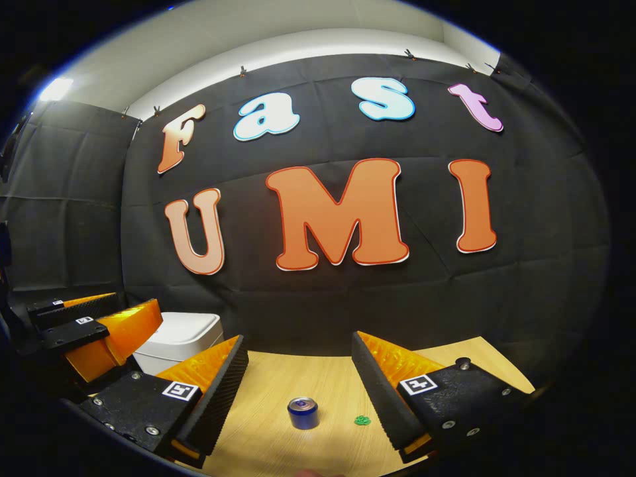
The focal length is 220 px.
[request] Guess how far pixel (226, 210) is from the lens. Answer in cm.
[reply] 60
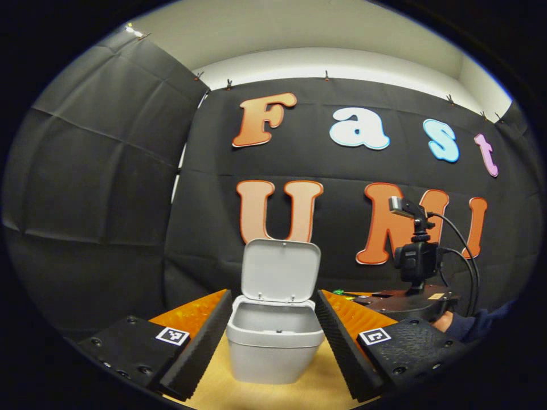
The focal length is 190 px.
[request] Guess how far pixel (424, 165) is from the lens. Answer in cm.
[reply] 54
